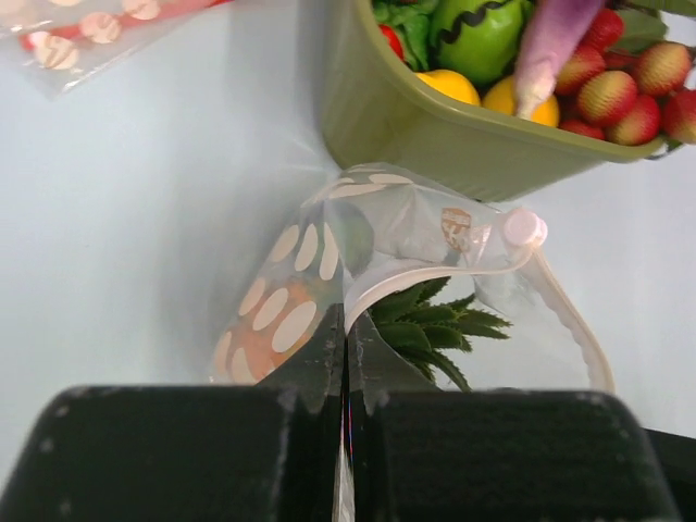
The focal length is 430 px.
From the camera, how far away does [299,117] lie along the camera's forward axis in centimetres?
41.3

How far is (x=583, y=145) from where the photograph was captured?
293 mm

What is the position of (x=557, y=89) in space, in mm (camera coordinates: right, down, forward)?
(160, -129, 327)

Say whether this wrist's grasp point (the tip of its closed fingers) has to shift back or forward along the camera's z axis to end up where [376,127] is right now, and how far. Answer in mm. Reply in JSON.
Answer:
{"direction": "forward", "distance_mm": 171}

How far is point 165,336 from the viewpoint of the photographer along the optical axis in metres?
0.33

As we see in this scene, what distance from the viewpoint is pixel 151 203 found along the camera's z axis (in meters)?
0.35

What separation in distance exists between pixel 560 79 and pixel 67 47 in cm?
39.4

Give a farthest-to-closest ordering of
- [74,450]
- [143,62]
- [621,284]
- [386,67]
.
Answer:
[621,284], [143,62], [386,67], [74,450]

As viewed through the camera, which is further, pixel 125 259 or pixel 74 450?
pixel 125 259

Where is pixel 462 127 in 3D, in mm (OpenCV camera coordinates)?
(75, -85, 282)

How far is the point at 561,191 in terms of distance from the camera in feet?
1.67

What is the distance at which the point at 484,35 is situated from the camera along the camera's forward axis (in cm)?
31.8

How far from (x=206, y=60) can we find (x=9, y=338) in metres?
0.28

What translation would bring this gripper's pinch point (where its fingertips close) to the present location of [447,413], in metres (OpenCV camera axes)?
(0.009, -0.006, -0.117)

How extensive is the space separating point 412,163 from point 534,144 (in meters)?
0.09

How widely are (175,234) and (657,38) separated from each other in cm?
43.5

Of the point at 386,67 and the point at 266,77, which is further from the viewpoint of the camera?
the point at 266,77

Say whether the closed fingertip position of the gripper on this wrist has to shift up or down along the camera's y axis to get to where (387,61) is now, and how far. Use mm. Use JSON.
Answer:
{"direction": "up", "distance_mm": 133}

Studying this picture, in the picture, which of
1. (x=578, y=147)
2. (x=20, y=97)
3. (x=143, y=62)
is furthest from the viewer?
(x=143, y=62)

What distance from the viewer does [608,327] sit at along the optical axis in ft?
1.59

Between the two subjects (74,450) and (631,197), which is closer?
(74,450)

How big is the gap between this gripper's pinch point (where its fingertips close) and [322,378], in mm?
66

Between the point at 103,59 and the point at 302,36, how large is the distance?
0.615 ft

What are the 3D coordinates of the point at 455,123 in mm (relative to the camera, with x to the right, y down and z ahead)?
(68, -87, 278)

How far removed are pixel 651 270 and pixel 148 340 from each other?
579 millimetres

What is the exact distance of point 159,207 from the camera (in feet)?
1.14

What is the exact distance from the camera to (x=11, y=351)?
0.29 m
